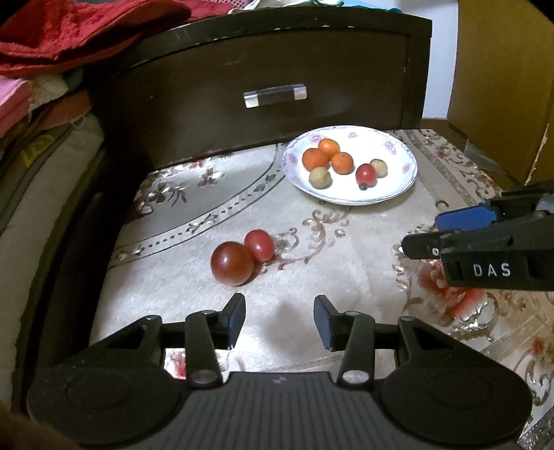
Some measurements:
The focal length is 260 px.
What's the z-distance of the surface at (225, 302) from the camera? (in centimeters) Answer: About 23.7 cm.
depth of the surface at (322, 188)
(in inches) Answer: Maybe 12.4 in.
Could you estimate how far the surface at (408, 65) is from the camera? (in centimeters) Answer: It's roughly 30.5 cm from the lens.
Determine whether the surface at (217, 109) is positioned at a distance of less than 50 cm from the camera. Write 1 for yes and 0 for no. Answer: 1
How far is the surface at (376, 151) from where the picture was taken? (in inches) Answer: I'd estimate 13.7 in.
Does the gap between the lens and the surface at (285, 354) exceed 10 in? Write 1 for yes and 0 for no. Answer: 0
